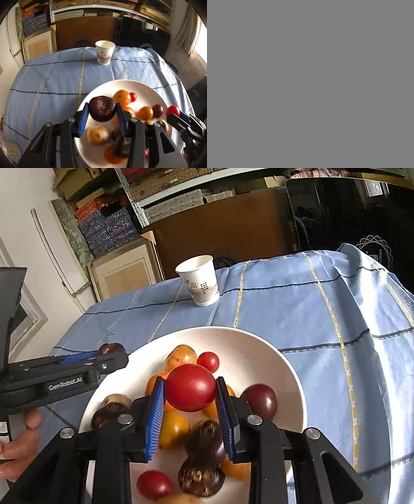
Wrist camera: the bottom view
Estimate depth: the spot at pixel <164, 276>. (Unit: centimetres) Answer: Looks like 125.6 cm.
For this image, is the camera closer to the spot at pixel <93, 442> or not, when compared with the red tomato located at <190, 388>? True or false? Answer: True.
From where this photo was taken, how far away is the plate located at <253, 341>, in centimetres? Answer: It's about 22.5 cm away.
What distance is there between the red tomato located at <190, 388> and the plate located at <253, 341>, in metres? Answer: I'd say 0.134 m.
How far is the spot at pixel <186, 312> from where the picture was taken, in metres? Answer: 0.391 m.
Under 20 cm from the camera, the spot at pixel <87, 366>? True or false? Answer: True.
